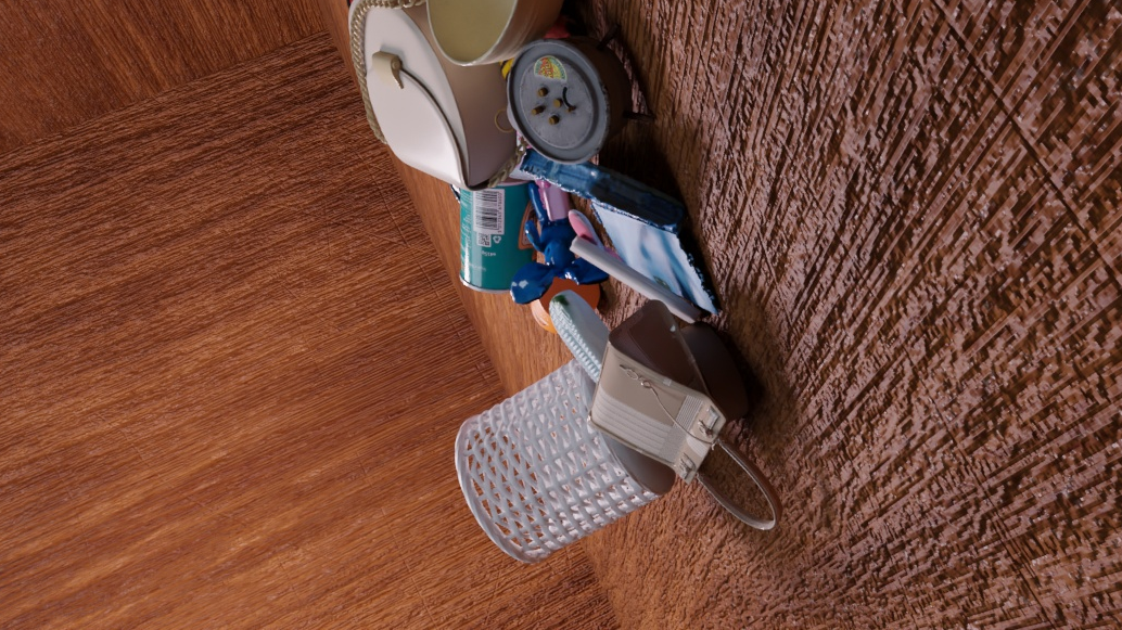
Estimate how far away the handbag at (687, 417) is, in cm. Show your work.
Opposite edges: (594, 394), (780, 514)
Actual size ≈ 19.4 cm
Size in the image = √((780 - 594)² + (514 - 394)²) = 221 px
Focal length ≈ 1000 px
Depth = focal length · actual size / size in the image = 1000 · 19.4 / 221 = 87.8 cm
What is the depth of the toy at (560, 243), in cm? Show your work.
Opposite edges: (533, 182), (533, 301)
Actual size ≈ 13.5 cm
Size in the image = 301 - 182 = 119 px
Depth = focal length · actual size / size in the image = 1000 · 13.5 / 119 = 113.4 cm
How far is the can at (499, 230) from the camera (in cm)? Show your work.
Opposite edges: (500, 185), (499, 292)
Actual size ≈ 13.3 cm
Size in the image = √((500 - 499)² + (292 - 185)²) = 107 px
Depth = focal length · actual size / size in the image = 1000 · 13.3 / 107 = 124.3 cm
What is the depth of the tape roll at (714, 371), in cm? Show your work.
Opposite edges: (698, 323), (741, 418)
Actual size ≈ 9.4 cm
Size in the image = √((741 - 698)² + (418 - 323)²) = 104 px
Depth = focal length · actual size / size in the image = 1000 · 9.4 / 104 = 90.4 cm
